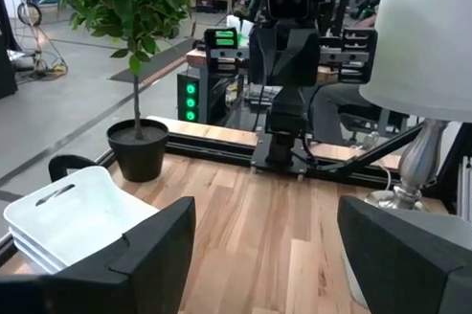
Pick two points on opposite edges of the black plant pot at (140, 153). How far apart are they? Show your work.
Actual size ≈ 9.8 cm
Opposite edges: (113, 150), (165, 150)
Size in pixels = 165 - 113 = 52 px
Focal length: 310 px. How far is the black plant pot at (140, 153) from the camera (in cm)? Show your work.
Depth = focal length × actual size / size in pixels = 310 × 9.8 / 52 = 58.4 cm
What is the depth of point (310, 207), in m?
0.627
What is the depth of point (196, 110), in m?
2.489
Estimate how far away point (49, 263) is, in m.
0.351
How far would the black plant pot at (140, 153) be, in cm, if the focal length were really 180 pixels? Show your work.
Depth = focal length × actual size / size in pixels = 180 × 9.8 / 52 = 33.9 cm
